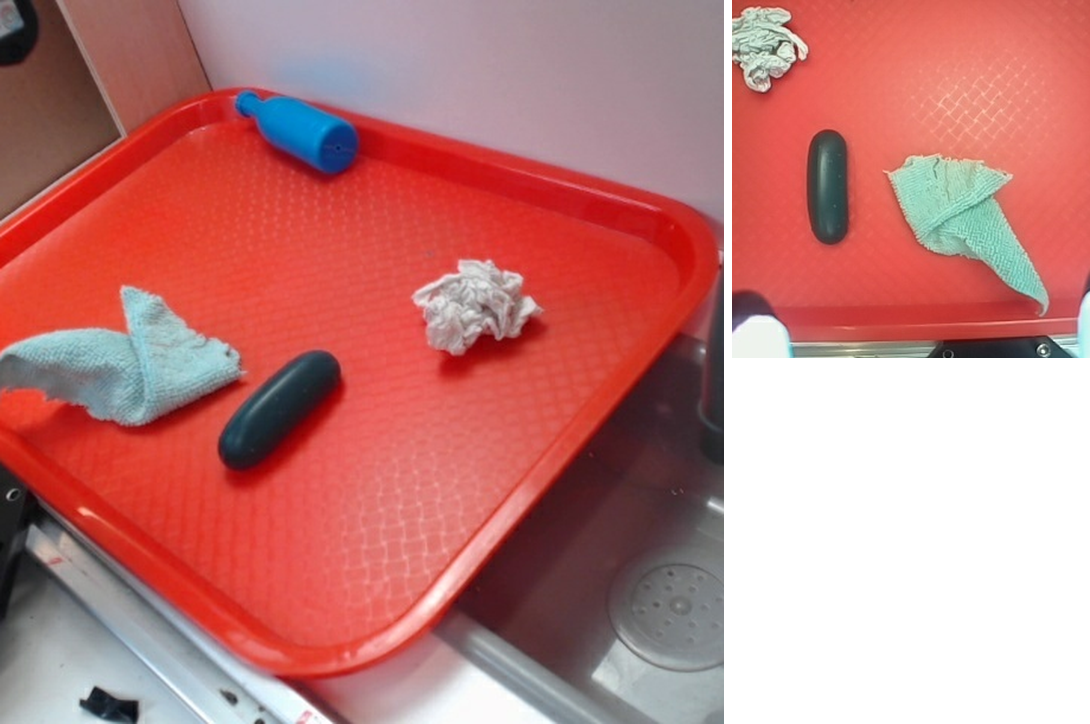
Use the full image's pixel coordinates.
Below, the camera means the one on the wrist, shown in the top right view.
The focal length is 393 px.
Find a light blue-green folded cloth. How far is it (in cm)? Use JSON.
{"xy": [964, 216], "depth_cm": 27.0}
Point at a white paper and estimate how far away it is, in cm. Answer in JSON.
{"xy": [763, 48], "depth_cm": 28.5}
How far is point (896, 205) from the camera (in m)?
0.289
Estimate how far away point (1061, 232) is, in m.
0.286
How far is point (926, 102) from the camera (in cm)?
29.1
